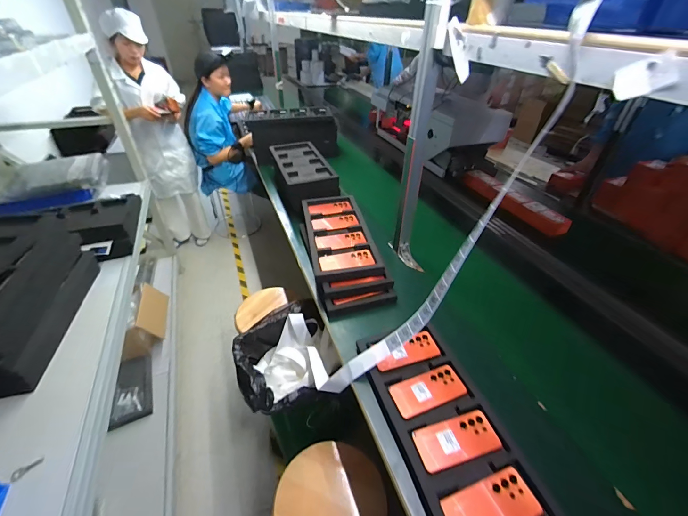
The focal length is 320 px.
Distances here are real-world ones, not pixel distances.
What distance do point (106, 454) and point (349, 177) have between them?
1906 millimetres

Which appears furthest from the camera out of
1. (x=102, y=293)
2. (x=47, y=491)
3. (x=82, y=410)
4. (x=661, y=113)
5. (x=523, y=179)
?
(x=523, y=179)

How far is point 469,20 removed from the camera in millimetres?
695

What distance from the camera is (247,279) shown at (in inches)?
83.07

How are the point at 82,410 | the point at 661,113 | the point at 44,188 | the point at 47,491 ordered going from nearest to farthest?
the point at 47,491, the point at 82,410, the point at 661,113, the point at 44,188

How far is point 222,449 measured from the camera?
130.7 cm

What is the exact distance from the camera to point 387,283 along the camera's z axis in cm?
97.9

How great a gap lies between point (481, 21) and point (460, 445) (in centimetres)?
89.5

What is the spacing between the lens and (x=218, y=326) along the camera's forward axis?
1783mm

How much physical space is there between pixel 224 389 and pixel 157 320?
0.468m

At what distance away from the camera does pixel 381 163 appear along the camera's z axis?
235.4cm

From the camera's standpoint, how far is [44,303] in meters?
0.869

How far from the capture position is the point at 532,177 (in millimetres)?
1641

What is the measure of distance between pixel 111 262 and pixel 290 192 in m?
0.752

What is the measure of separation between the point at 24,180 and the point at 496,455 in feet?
6.453

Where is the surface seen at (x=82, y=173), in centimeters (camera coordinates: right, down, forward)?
(-114.8, -37.1, 138.4)

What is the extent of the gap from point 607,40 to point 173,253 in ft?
7.276

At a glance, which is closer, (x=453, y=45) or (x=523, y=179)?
(x=453, y=45)

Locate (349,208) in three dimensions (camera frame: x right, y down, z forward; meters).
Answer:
(0.024, -0.199, 1.264)

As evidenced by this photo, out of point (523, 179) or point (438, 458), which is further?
point (523, 179)

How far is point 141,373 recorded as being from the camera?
4.447 ft

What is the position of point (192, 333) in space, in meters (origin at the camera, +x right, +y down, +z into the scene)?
(-0.855, 0.424, 1.782)

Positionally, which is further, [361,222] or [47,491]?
[361,222]
